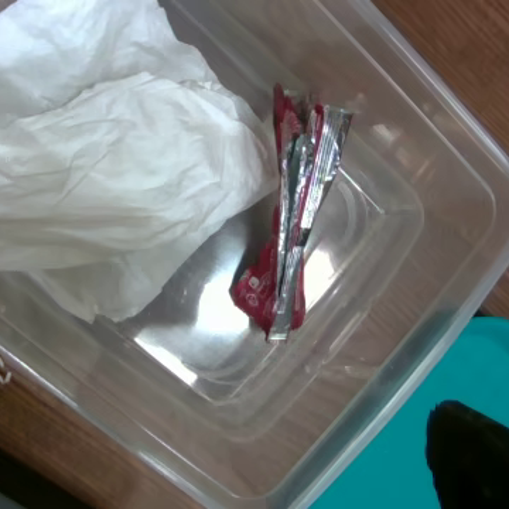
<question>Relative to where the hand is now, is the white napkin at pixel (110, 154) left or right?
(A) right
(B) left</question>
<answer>B</answer>
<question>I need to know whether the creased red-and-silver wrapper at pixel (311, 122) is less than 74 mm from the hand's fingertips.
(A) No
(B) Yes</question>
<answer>A</answer>
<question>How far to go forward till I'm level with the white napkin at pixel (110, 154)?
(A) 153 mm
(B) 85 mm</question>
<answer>A</answer>
